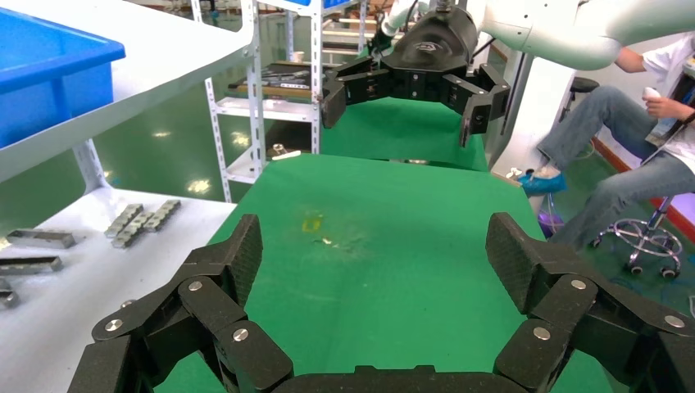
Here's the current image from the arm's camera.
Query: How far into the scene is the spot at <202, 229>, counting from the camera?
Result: 0.787 m
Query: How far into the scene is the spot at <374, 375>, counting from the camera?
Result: 0.072 m
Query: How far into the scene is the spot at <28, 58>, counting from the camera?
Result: 0.378 m
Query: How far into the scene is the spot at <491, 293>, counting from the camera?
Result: 0.546 m
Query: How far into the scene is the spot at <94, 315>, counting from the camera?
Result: 0.571 m
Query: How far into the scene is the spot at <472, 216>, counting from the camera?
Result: 0.709 m
